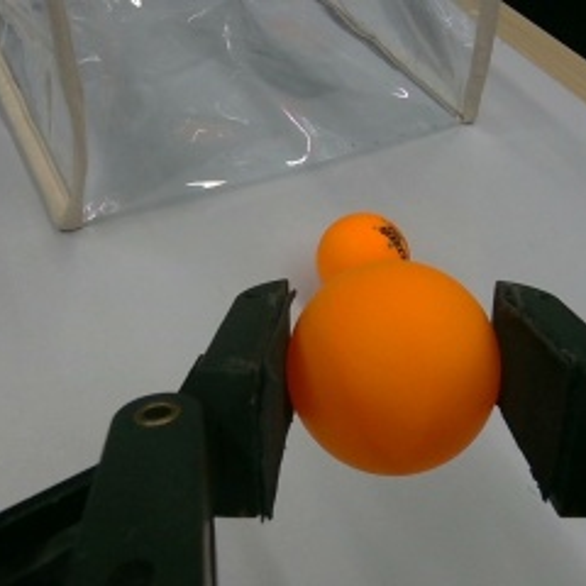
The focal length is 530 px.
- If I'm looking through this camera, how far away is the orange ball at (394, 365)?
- 7.9 cm
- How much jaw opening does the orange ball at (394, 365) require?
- 3.5 cm
